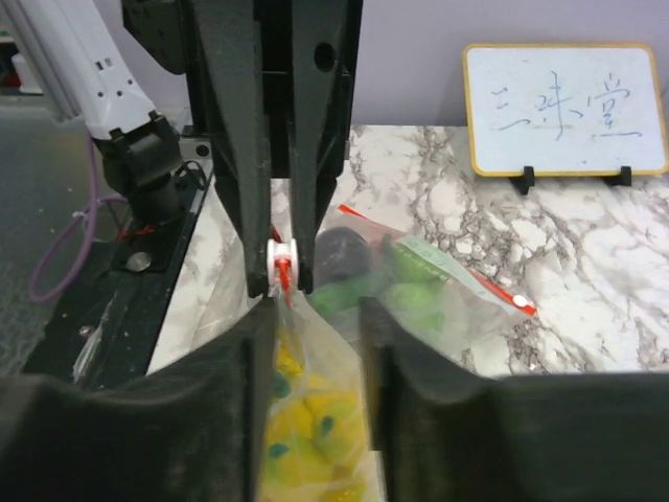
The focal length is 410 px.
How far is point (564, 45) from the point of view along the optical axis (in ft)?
2.063

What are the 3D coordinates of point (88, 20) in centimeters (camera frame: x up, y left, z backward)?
(22.4, 23.9, -39.1)

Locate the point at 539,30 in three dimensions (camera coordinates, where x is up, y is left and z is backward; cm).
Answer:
(34.6, -31.7, -63.4)

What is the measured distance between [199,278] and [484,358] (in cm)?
33.9

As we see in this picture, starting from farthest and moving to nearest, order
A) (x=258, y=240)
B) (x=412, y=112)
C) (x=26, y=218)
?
1. (x=412, y=112)
2. (x=26, y=218)
3. (x=258, y=240)

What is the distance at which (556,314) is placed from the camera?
467mm

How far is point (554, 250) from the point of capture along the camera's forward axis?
0.533 metres

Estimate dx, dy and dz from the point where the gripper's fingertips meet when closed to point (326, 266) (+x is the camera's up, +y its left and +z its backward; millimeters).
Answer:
(5, 3, -255)

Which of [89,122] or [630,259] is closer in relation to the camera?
[89,122]

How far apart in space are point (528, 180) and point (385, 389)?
0.571 meters

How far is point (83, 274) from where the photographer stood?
499 mm

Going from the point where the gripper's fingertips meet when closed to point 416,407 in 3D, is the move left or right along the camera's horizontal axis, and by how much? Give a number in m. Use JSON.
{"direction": "right", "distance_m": 0.018}

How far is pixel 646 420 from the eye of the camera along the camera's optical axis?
0.105 feet

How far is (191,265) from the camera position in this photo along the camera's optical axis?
51.3 centimetres

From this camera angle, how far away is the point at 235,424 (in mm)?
85

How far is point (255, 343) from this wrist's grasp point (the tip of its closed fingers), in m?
0.046

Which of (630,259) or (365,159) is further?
(365,159)

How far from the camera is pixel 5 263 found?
0.510 metres

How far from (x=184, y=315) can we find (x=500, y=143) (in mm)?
492

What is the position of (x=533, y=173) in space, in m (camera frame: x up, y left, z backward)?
(0.113, -0.280, -0.580)

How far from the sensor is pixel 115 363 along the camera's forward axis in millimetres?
423

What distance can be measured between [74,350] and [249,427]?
0.424 m

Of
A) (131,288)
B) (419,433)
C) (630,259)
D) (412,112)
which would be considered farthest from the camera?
(412,112)

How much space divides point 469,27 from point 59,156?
68.5cm

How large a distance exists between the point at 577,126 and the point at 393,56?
305 millimetres

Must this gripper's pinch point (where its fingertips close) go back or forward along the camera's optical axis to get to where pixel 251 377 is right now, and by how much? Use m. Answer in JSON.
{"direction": "back", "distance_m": 0.049}

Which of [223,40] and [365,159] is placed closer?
[223,40]
